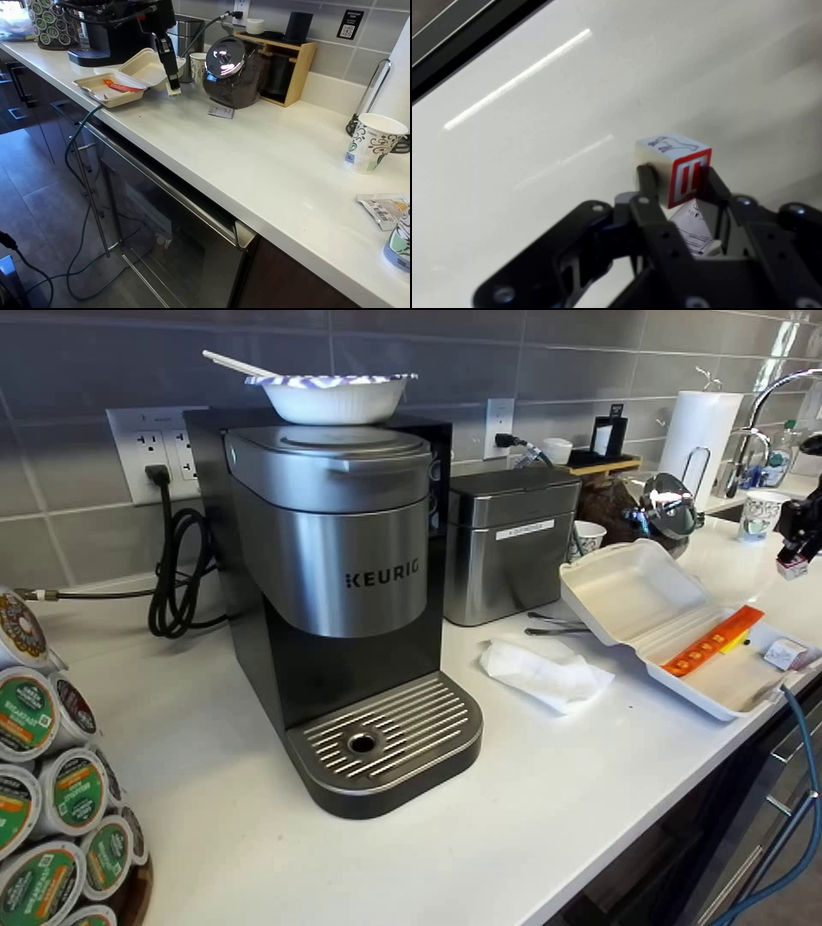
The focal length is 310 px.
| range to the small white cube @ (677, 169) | 15.8 cm. |
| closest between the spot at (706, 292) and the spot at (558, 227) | The spot at (706, 292). |
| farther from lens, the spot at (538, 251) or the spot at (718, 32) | The spot at (718, 32). |
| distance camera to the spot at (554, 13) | 22.1 cm. |
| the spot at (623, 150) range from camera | 28.9 cm. |
